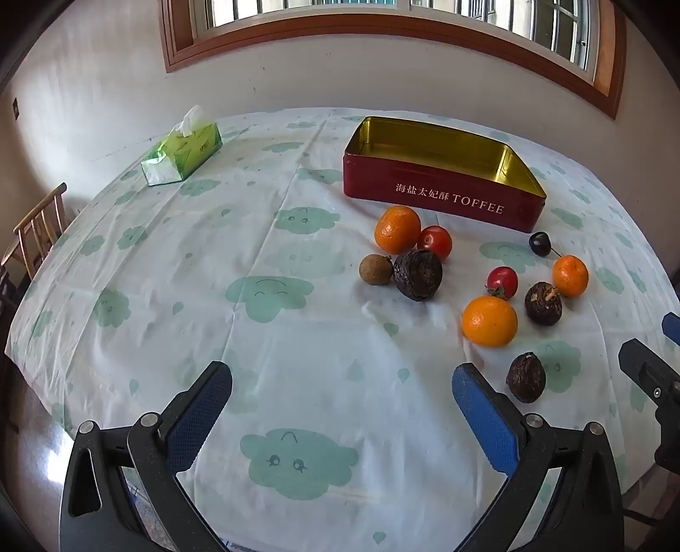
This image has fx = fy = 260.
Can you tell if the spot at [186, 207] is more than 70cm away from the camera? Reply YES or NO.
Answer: NO
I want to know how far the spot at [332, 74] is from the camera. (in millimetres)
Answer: 557mm
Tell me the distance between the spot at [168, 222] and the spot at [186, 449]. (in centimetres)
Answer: 30.0cm
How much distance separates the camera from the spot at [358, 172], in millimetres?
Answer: 254mm
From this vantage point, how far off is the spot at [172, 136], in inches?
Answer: 12.6in
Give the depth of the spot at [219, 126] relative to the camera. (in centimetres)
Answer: 52.0cm
